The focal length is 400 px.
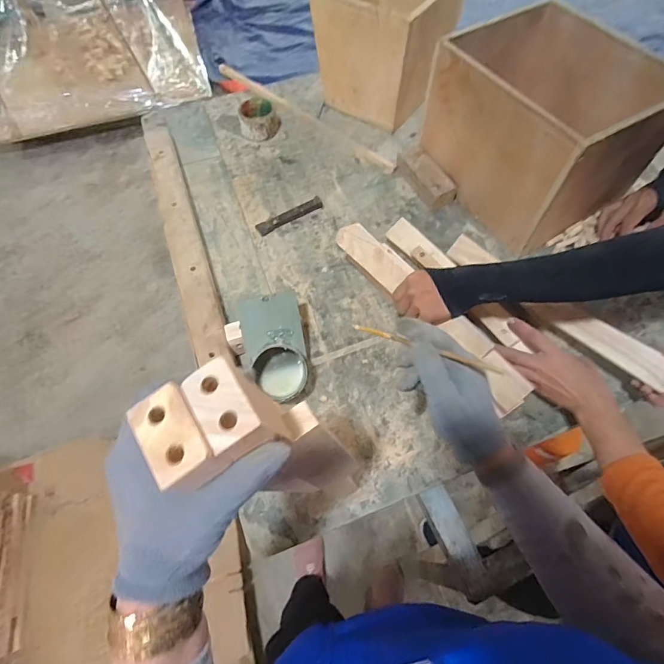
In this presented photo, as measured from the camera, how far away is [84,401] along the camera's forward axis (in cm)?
148.3

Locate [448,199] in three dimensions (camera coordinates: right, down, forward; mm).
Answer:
(236, -267, 810)

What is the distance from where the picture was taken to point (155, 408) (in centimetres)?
21.1

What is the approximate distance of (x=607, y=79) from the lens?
68.3 centimetres

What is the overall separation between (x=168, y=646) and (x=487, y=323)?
0.546 m

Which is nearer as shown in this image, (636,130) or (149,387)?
(636,130)

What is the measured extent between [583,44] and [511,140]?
262mm

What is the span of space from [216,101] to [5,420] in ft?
4.335

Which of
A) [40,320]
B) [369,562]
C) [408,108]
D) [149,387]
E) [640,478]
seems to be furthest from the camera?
[40,320]

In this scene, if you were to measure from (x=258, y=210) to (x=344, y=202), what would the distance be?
0.585 feet

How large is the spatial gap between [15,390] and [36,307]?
388 mm

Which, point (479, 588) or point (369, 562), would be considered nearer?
point (479, 588)

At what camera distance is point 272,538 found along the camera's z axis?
1.763ft

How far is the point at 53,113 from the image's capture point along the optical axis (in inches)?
83.58

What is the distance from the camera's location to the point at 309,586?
40.97 inches

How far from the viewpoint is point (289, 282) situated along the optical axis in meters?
0.736

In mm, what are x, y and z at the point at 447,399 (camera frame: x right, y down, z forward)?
(98, 57, 339)

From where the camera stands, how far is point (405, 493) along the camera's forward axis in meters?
0.562

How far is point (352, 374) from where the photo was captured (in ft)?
2.116

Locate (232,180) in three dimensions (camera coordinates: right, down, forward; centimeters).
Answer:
(-21.5, -32.6, 86.7)

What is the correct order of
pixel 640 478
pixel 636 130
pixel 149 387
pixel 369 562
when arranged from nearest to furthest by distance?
pixel 640 478, pixel 636 130, pixel 369 562, pixel 149 387

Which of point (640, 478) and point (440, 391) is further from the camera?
point (640, 478)

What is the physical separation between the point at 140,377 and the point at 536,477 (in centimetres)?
148.4
